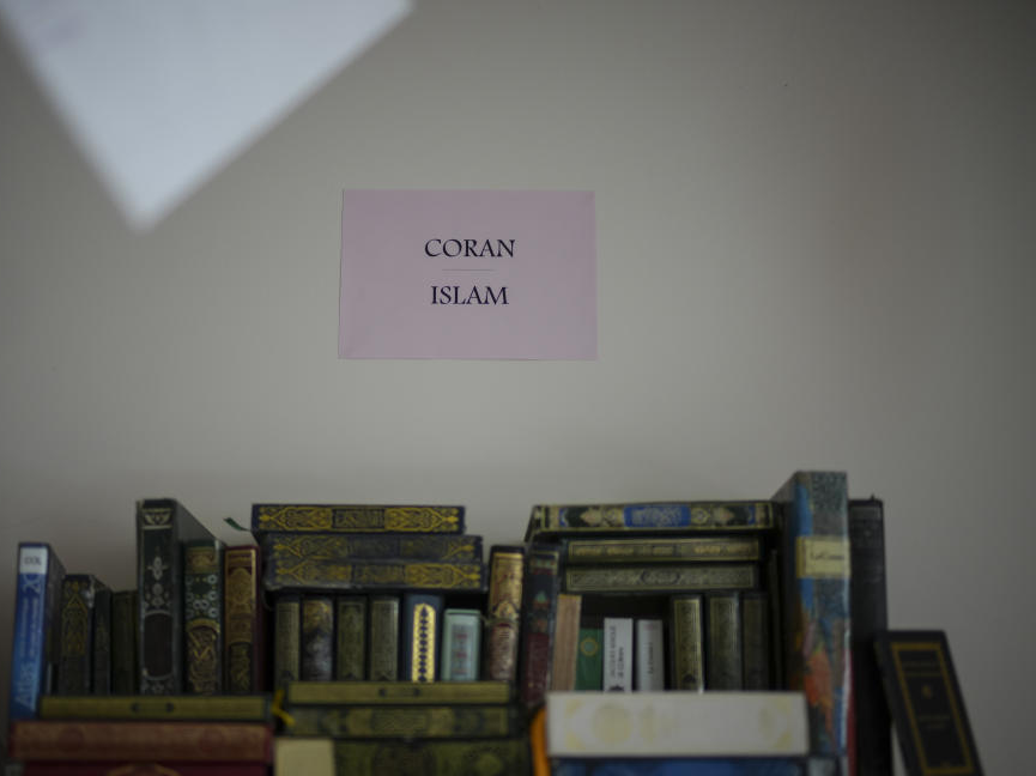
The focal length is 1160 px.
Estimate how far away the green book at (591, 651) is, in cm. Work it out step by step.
Opposite edges: (591, 621), (590, 690)
True size ≈ 7.6 cm
Size in the image = √((591 - 590)² + (690 - 621)²) = 69 px
Distance from the camera = focal length · true size / size in the image = 1160 · 7.6 / 69 = 127.8 cm
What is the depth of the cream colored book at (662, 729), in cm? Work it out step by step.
Opposite edges: (546, 724), (808, 724)
True size ≈ 24.5 cm
Size in the image = 808 - 546 = 262 px
Distance from the camera = focal length · true size / size in the image = 1160 · 24.5 / 262 = 108.5 cm
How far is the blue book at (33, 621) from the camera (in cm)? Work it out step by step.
Opposite edges: (42, 542), (31, 719)
True size ≈ 18.0 cm
Size in the image = √((42 - 31)² + (719 - 542)²) = 177 px
Distance from the camera = focal length · true size / size in the image = 1160 · 18.0 / 177 = 118.0 cm
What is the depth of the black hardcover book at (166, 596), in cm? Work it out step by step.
Opposite edges: (174, 499), (174, 694)
True size ≈ 19.9 cm
Size in the image = 694 - 499 = 195 px
Distance from the camera = focal length · true size / size in the image = 1160 · 19.9 / 195 = 118.4 cm
